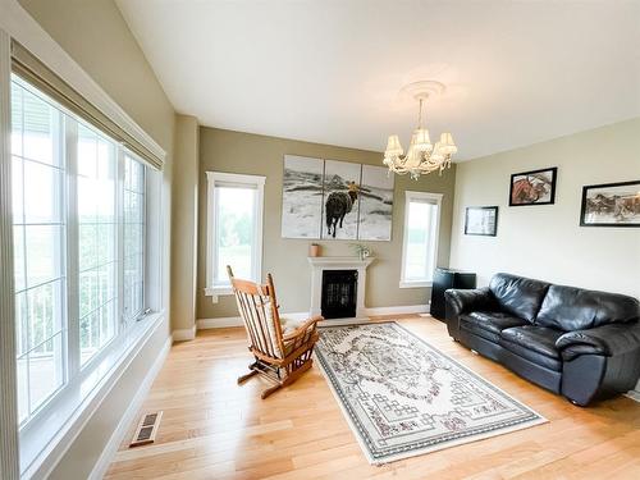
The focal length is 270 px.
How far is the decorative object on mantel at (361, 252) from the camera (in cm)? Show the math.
Endpoints: (350, 244), (370, 256)
Real size ≈ 37.1 cm
Size in pixels = √((370 - 350)² + (256 - 244)²) = 23 px
Distance = focal length · real size / size in pixels = 270 · 37.1 / 23 = 435.5 cm
